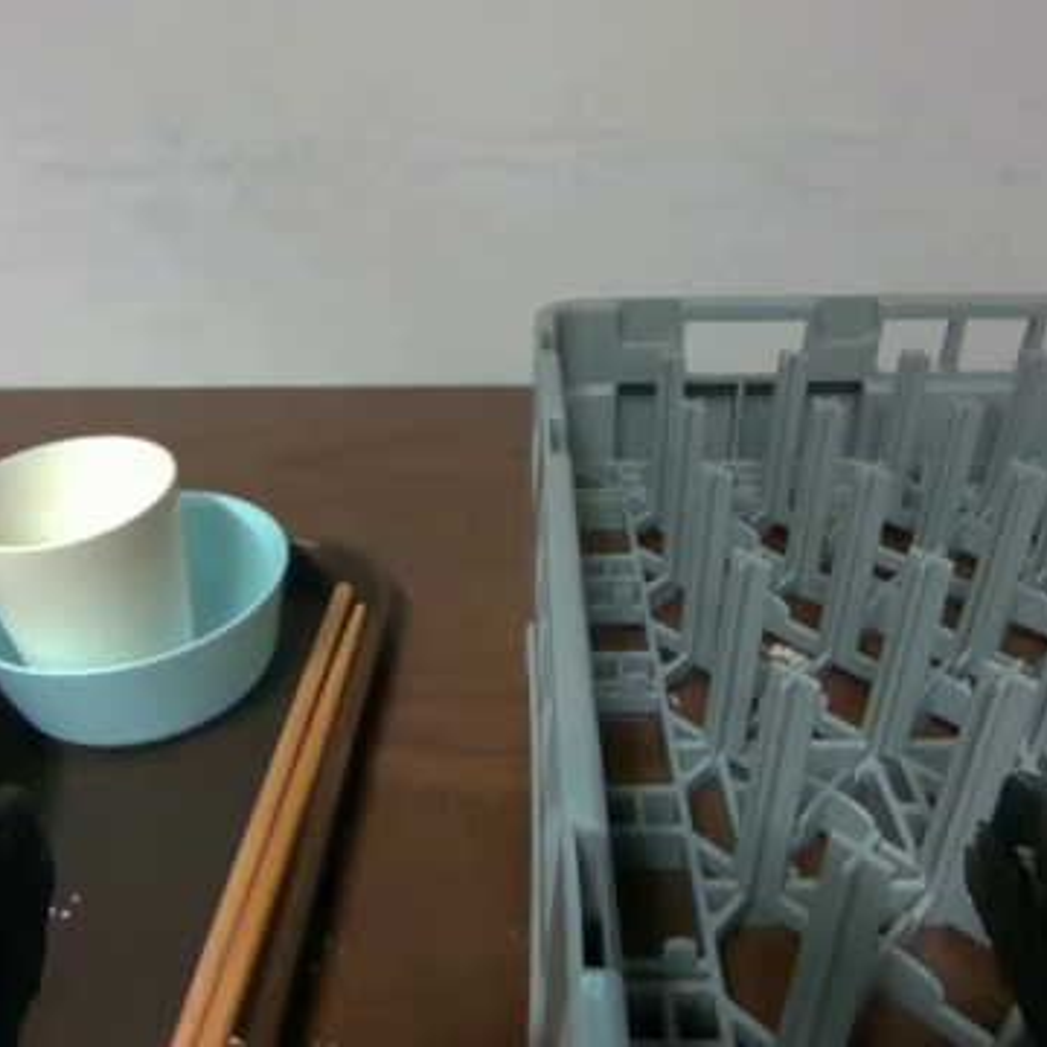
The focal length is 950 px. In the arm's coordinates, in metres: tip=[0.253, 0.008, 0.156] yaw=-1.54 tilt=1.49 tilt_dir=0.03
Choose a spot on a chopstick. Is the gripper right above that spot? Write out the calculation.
Chopstick: at (309, 693)
Going straight down, the gripper lands: below the picture
Error right in the picture ≈ -0.078 m
Error up in the picture ≈ 0.213 m
Picture right, in the arm's axes = (cos(yaw), sin(yaw)) = (cos(-1.54), sin(-1.54)) = (0.031, -1.000)
Picture up, in the arm's axes = (-sin(yaw), cos(yaw)) = (1.000, 0.031)
Move = error right × picture right + error up × picture up = -0.078 × (0.031, -1.000) + 0.213 × (1.000, 0.031) = (0.211, 0.085) m
Target = tip + move = (0.253, 0.008) + (0.211, 0.085) = (0.464, 0.093) m
Length of the move = √(0.211² + 0.085²) = 0.227 m
Lined up (within 0.02 m)? 0.227 ≥ 0.02, so no
